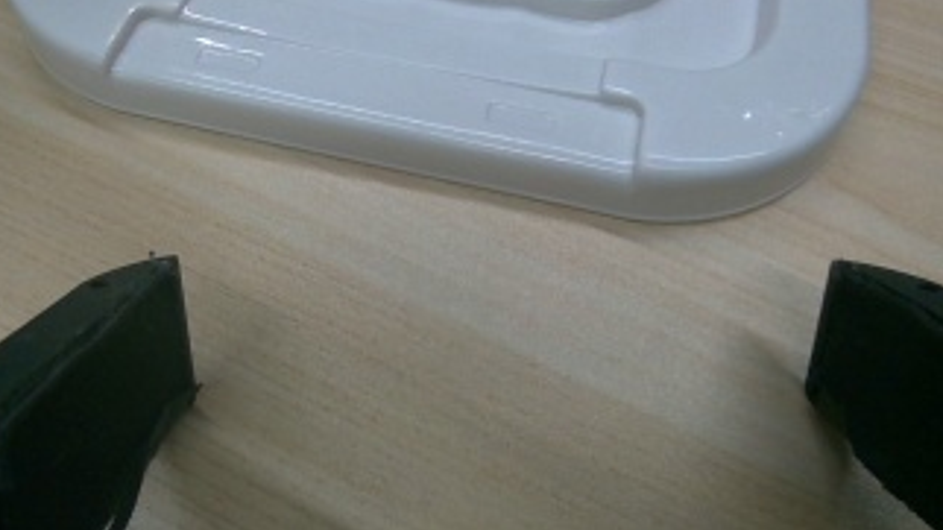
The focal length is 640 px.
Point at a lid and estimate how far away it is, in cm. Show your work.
Position in the image: (452, 62)
Opposite edges: (39, 54), (865, 54)
Size in pixels = 865 - 39 = 826 px
True size ≈ 15.0 cm
Distance from the camera = focal length · true size / size in pixels = 640 · 15.0 / 826 = 11.6 cm
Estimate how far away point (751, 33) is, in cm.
12.3
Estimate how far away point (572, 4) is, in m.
0.122
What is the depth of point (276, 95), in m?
0.110
